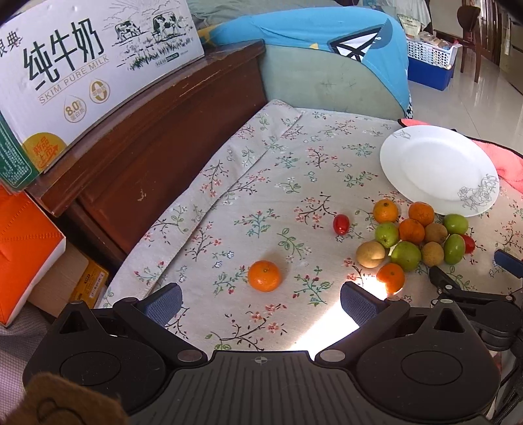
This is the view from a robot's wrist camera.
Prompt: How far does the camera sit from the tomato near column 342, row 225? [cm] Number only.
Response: 27

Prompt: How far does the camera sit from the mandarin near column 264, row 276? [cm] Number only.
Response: 24

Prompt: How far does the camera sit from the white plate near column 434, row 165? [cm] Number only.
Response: 31

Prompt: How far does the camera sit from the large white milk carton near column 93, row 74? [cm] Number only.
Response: 20

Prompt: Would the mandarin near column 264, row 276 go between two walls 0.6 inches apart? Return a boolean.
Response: false

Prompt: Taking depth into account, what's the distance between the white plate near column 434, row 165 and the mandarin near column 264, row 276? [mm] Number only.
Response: 313

